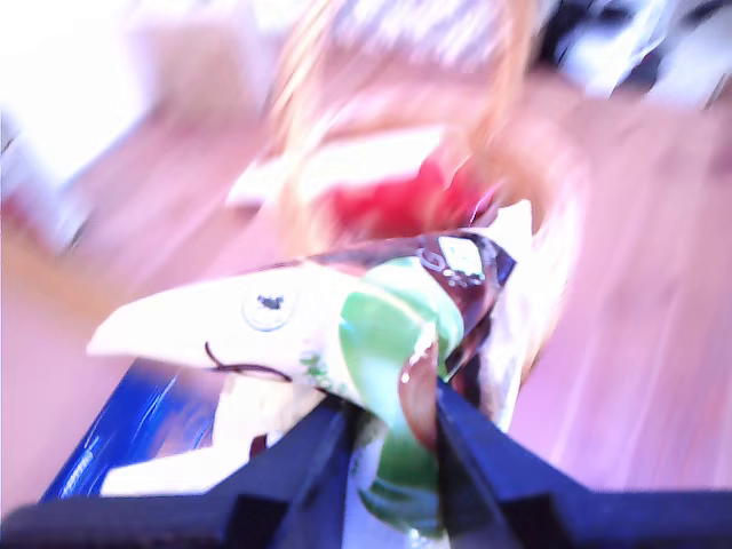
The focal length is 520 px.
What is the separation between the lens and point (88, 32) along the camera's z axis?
1.805ft

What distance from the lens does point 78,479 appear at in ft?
0.936

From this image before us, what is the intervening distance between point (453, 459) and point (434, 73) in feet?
2.098

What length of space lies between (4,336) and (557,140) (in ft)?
1.845

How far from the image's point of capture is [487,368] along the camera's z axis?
132mm

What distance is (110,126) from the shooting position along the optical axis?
61.2 centimetres

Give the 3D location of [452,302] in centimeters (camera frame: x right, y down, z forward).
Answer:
(1.7, 0.5, 11.4)

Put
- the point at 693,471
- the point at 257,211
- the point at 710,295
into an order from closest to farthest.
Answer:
1. the point at 693,471
2. the point at 710,295
3. the point at 257,211

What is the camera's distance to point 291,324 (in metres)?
0.106

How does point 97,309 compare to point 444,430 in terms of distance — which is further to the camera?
point 97,309

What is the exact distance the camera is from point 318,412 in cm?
11.0

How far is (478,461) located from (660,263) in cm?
41.6

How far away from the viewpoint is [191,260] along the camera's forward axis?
496 millimetres

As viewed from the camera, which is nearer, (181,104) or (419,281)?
(419,281)

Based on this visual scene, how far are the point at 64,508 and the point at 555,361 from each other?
1.231 feet

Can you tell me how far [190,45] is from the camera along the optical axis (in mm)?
527

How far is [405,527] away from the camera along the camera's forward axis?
4.18 inches

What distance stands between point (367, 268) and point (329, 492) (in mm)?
46

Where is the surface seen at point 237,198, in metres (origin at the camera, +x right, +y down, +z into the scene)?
(-0.144, -0.087, 0.546)

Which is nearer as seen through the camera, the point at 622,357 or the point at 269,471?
the point at 269,471

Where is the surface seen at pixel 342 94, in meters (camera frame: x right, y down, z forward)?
(-0.039, -0.235, 0.653)

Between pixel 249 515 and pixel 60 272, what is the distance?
52.6 cm

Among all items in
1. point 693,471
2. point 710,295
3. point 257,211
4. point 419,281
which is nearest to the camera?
point 419,281
